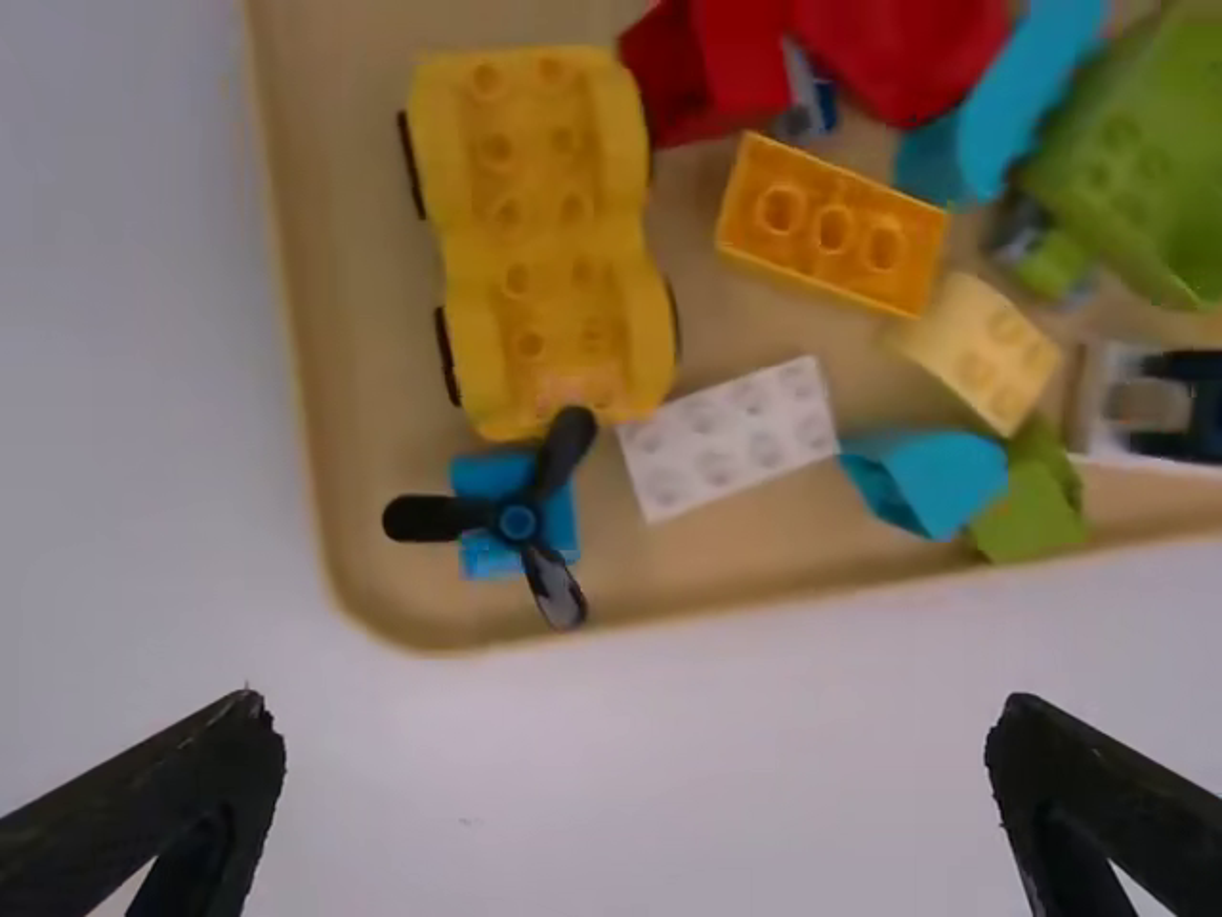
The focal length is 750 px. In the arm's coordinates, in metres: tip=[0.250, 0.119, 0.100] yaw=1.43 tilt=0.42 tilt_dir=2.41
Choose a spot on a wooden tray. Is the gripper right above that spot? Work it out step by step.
Wooden tray: pixel (321, 476)
Going straight down, the gripper lands at: (534, 553)
Error right in the picture ≈ -0.055 m
Error up in the picture ≈ 0.019 m
Picture right, in the arm's axes = (cos(yaw), sin(yaw)) = (cos(1.43), sin(1.43)) = (0.140, 0.990)
Picture up, in the arm's axes = (-sin(yaw), cos(yaw)) = (-0.990, 0.140)
Move = error right * picture right + error up * picture up = -0.055 * (0.140, 0.990) + 0.019 * (-0.990, 0.140) = (-0.027, -0.052) m
New position = tip + move = (0.250, 0.119) + (-0.027, -0.052) = (0.223, 0.067) m
Distance to move = sqrt((-0.027)^2 + (-0.052)^2) = 0.059 m
Lined up (within 0.02 m)? 0.059 >= 0.02, so no
